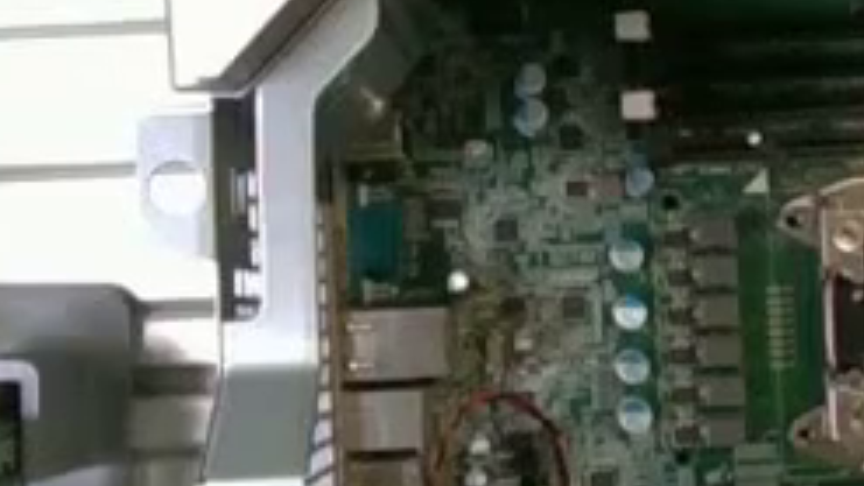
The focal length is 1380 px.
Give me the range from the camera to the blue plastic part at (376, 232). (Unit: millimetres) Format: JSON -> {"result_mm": 357}
